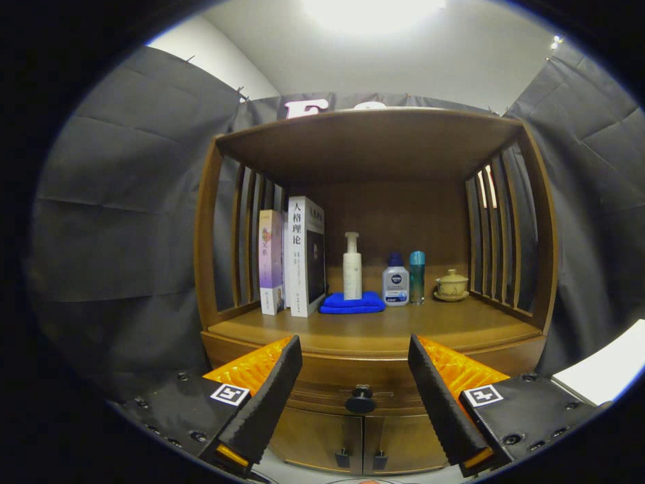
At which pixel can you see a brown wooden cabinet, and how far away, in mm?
(239, 337), 303 mm

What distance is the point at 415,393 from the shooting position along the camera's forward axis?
21.9cm

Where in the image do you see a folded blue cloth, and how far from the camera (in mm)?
(352, 303), 439 mm

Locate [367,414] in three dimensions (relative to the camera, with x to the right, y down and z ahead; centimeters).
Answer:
(5.0, 29.3, 23.4)

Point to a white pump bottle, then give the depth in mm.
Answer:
(352, 267), 500 mm

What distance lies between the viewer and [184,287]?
742 mm

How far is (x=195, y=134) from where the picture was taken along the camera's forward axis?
34.55 inches

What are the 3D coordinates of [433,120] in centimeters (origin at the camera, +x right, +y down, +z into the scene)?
(16.9, -23.3, 28.5)

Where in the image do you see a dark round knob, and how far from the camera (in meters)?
(360,401), 0.210 meters

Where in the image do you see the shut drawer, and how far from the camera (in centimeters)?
(328, 379), 25.3 centimeters

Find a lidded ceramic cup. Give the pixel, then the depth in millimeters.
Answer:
(451, 285), 444 millimeters

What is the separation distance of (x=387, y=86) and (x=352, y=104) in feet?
2.587

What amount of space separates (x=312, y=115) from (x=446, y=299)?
20.33 inches

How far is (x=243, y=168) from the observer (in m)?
0.457

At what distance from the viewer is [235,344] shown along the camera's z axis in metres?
0.289

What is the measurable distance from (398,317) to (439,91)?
2.178m

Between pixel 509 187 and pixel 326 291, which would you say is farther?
pixel 326 291

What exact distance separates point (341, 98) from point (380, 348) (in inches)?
62.30

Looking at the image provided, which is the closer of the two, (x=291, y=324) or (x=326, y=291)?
(x=291, y=324)

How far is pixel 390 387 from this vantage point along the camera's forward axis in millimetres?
229

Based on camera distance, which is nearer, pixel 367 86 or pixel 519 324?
pixel 519 324

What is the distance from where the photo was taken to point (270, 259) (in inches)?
17.18

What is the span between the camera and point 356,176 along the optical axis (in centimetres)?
57.8
